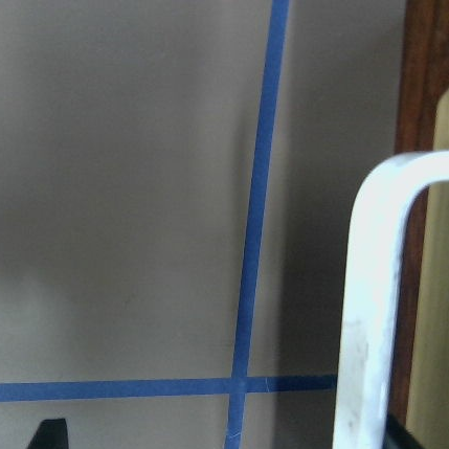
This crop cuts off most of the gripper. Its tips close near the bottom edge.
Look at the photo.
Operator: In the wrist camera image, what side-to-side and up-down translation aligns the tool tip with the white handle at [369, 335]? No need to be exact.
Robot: right 4 cm; up 4 cm
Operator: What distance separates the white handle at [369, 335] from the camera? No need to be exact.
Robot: 13 cm
